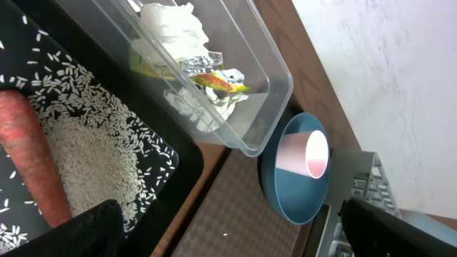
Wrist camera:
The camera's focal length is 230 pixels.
**Question:** Of the two upright gridlines in a rule-of-thirds overlay, which one, right or left, is more distant from the carrot at pixel [23, 139]?
**Answer:** Right.

**Question:** Would it be wrong to say the gripper is to the left of the carrot at pixel [23, 139] in the wrist camera image?
**Answer:** Yes.

